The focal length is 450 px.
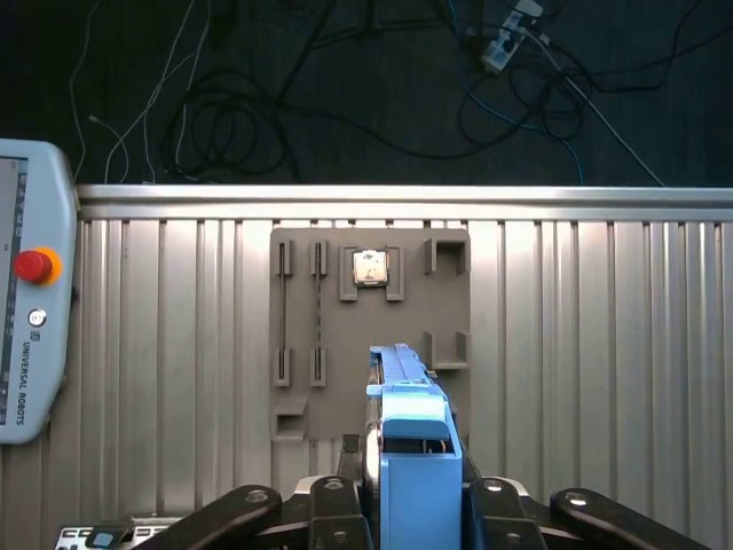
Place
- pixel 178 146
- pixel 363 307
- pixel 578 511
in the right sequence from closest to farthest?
pixel 578 511 < pixel 363 307 < pixel 178 146

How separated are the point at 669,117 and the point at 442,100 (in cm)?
68.2

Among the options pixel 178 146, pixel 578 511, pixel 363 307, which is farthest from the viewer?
pixel 178 146

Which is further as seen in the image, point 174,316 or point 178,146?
point 178,146

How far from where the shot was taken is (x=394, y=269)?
1.527 ft

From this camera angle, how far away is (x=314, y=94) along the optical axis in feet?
4.344

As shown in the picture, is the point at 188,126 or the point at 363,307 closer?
the point at 363,307

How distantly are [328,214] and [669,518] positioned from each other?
0.483 metres

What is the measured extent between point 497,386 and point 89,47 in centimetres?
150.6

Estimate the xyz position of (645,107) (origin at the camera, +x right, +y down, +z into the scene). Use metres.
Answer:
(0.834, -0.519, 1.340)

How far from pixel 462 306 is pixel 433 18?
1180mm

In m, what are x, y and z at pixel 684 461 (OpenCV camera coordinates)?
(0.339, 0.192, 0.477)

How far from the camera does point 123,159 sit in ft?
4.316

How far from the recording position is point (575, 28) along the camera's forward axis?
4.405 feet

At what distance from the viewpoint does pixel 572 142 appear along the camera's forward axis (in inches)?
52.68

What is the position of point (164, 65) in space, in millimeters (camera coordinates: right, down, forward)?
(-595, -633, 1322)

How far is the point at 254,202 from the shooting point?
0.479 m

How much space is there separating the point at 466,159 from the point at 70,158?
1165 millimetres

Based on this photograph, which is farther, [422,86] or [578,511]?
[422,86]

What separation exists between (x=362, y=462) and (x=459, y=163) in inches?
51.06

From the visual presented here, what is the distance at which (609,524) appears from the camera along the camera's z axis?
9.7cm

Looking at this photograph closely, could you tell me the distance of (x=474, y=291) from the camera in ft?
1.581

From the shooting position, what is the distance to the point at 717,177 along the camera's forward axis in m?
1.337
